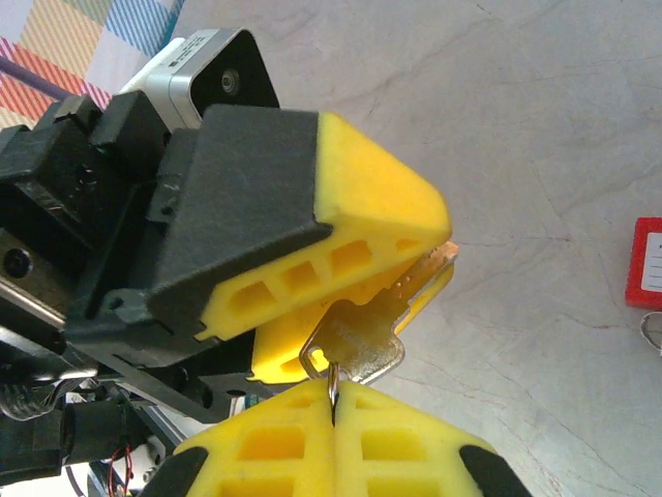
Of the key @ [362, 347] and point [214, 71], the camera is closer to the key @ [362, 347].
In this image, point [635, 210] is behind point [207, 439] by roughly 6.4 inches.
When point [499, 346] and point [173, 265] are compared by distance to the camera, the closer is point [173, 265].
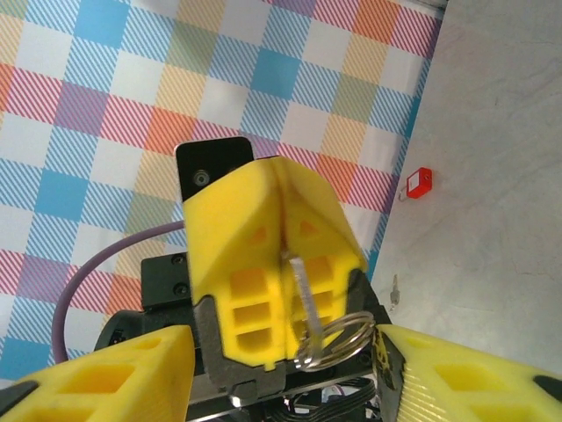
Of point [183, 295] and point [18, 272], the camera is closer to point [183, 295].
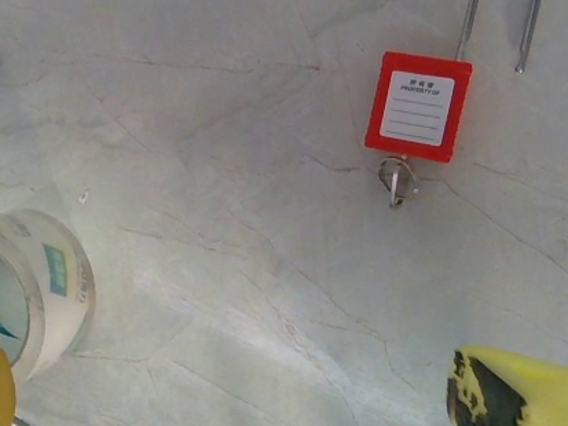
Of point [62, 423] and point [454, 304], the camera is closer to point [454, 304].
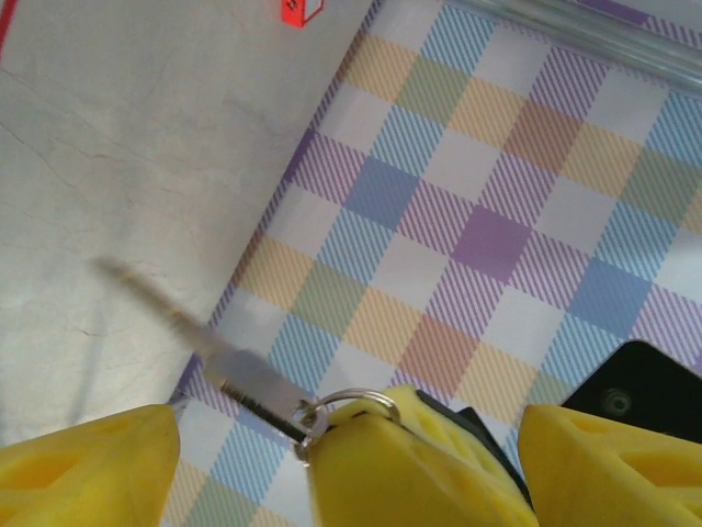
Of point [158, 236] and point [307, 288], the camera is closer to point [158, 236].
